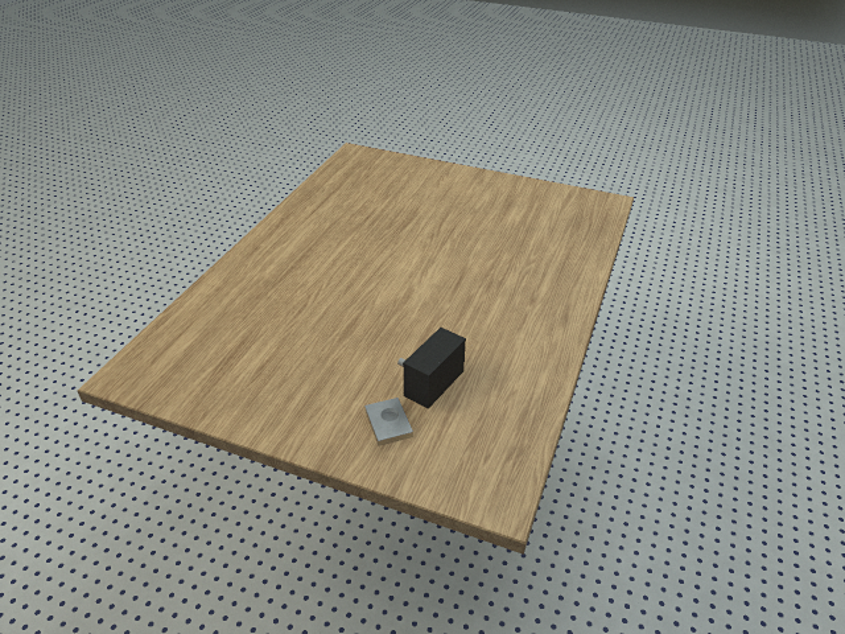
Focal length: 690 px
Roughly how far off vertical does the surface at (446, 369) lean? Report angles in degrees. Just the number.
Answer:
1
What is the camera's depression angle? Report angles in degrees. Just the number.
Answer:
40
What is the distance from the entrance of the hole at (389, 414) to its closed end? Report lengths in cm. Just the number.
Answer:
0.9
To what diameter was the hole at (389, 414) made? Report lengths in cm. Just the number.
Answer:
2.9
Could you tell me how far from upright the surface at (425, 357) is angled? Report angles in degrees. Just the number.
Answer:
90
